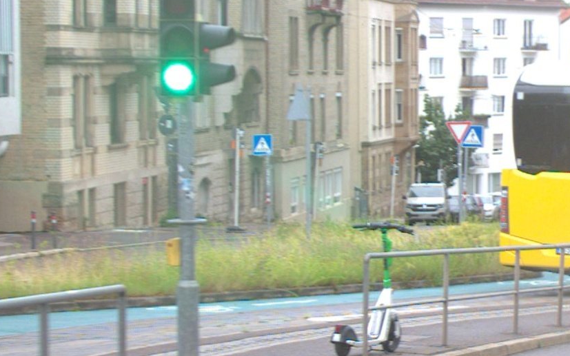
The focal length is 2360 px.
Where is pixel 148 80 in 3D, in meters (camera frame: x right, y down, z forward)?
(-3.93, -2.81, 68.61)

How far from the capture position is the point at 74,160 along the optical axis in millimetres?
64835

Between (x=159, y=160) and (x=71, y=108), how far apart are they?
825cm

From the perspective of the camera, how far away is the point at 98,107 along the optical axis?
66771 millimetres

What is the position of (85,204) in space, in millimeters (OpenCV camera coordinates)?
(-5428, 713, 64725)

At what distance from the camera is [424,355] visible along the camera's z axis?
20.8 m

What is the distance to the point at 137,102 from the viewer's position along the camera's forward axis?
234ft

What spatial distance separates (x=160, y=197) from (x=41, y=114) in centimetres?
1202

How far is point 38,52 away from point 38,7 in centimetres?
116

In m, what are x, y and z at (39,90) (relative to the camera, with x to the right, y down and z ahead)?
(-6.24, -2.21, 60.70)

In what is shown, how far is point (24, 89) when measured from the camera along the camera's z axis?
5604 centimetres

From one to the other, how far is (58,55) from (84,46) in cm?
74

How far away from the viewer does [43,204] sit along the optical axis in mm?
64975

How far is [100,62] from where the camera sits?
66.1 metres

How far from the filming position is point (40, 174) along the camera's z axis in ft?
213

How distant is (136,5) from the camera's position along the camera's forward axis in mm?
71619
